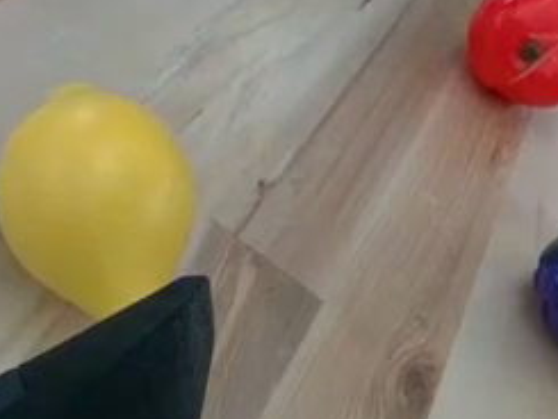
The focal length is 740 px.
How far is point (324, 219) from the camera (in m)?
0.239
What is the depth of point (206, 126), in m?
0.235
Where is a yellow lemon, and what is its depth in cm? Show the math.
Pixel: (94, 196)
Endpoints: (26, 270), (168, 128)
Apparent size = sqrt((168 - 26)^2 + (270 - 128)^2) = 201 px
Physical size: about 4.4 cm
Distance from the camera = focal length * physical size / apparent size = 740 * 4.4 / 201 = 16.2 cm
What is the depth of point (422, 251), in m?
0.255
